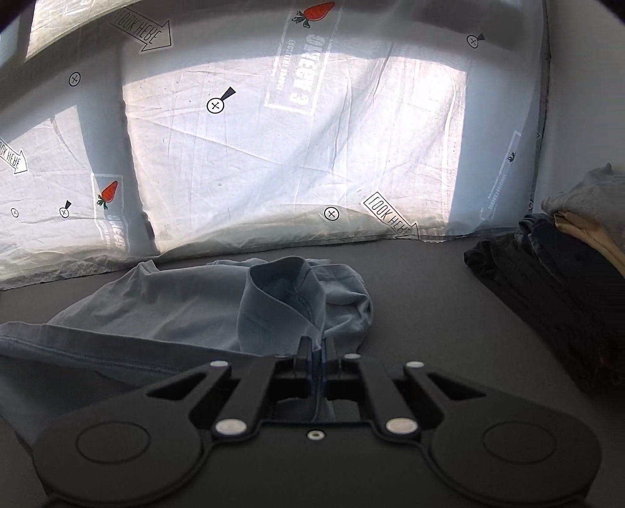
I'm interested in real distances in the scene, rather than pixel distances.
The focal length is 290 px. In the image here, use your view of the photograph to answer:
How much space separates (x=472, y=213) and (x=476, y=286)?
0.209 meters

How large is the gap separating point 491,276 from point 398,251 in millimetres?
187

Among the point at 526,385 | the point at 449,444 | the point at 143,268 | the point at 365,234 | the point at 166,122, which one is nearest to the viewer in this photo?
the point at 449,444

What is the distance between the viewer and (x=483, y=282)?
45.6 cm

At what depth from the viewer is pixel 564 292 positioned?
0.995 ft

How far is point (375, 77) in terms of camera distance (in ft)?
1.340

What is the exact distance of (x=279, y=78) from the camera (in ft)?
1.273

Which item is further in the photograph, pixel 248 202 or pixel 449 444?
pixel 248 202

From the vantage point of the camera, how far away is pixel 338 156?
0.504 m

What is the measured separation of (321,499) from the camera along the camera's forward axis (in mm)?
37

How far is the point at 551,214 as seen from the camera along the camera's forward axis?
1.065ft

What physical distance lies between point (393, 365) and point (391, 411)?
0.291 m

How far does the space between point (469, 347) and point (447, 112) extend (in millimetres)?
422

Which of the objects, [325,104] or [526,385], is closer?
[526,385]

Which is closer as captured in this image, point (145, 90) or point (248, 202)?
point (145, 90)

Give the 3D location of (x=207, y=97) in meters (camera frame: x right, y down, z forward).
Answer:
(-0.180, -0.279, 0.386)

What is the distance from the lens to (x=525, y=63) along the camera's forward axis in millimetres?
375

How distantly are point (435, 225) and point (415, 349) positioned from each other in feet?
1.102

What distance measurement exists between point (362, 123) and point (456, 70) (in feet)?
0.720

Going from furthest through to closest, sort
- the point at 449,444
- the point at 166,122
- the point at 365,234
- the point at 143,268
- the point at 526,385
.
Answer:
1. the point at 365,234
2. the point at 143,268
3. the point at 166,122
4. the point at 526,385
5. the point at 449,444

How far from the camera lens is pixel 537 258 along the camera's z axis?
0.363m

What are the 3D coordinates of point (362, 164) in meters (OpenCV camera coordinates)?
(0.084, -0.200, 0.522)

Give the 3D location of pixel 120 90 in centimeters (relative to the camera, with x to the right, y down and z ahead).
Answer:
(-33.7, -30.6, 33.7)
